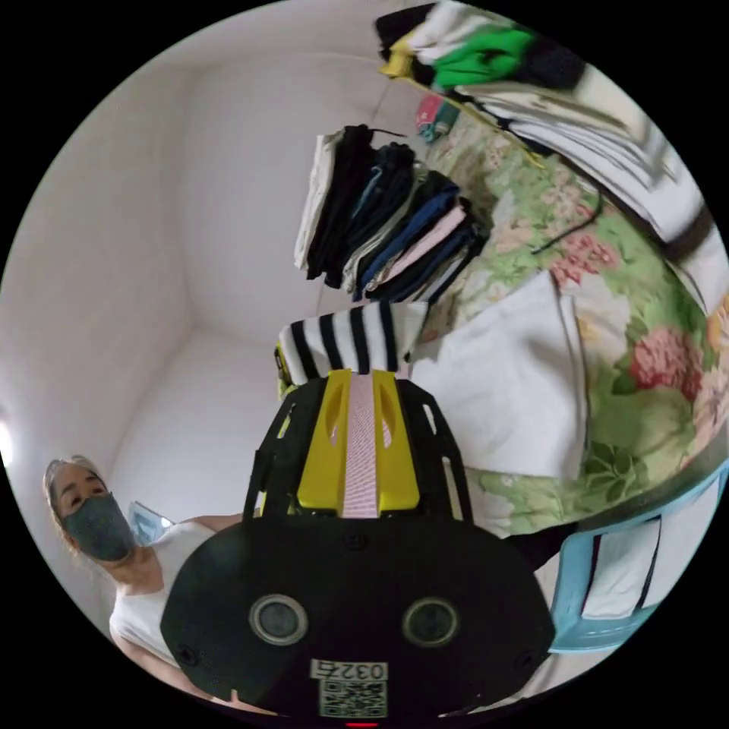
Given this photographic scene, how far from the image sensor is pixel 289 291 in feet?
5.467

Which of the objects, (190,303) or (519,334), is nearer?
(519,334)

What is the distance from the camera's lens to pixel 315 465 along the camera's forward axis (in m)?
0.068

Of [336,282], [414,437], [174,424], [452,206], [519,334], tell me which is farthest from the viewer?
[174,424]

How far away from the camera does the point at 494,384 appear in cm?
23.6

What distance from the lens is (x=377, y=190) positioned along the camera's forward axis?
292mm

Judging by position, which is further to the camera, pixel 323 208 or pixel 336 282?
pixel 336 282

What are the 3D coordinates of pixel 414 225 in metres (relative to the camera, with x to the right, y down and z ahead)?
(0.095, -0.257, 0.325)

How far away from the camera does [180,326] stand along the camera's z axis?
1780 millimetres

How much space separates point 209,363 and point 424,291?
7.299 feet

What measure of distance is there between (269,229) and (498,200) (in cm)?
149.3

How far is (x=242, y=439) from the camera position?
161.5 cm

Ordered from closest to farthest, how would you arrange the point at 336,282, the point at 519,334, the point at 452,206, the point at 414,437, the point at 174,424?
the point at 414,437, the point at 519,334, the point at 452,206, the point at 336,282, the point at 174,424

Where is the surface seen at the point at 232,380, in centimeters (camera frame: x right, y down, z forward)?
(-125.7, 9.1, 188.6)

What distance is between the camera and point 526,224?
0.211m

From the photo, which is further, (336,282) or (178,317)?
(178,317)

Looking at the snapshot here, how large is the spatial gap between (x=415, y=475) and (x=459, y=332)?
1.040 ft

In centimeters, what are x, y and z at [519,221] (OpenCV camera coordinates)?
(24.3, -22.9, 22.7)

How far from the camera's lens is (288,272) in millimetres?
1532

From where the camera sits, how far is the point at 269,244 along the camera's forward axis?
134.0cm

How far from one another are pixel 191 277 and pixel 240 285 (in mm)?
570

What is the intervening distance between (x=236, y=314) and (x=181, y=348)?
0.778m

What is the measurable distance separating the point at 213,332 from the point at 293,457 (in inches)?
105.58
